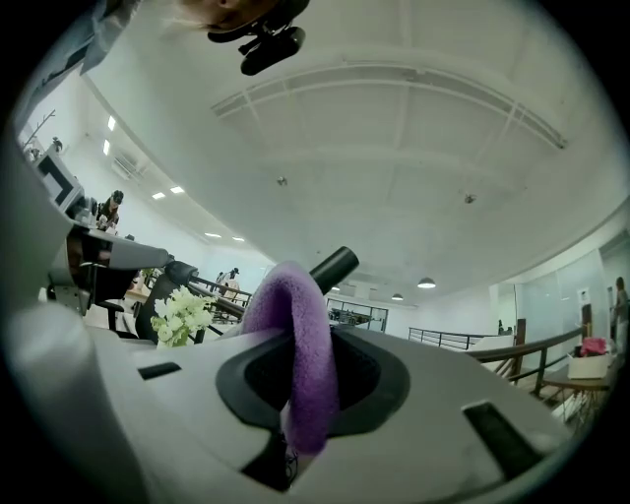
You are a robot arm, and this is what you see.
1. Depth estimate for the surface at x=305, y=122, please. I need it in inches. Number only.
76.3
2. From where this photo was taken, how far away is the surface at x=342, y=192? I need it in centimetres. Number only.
313.0
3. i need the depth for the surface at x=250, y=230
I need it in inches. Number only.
134.6
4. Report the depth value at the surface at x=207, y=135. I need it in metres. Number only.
1.763
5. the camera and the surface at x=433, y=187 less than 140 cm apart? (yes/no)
No
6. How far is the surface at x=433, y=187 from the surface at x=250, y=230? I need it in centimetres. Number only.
405.5
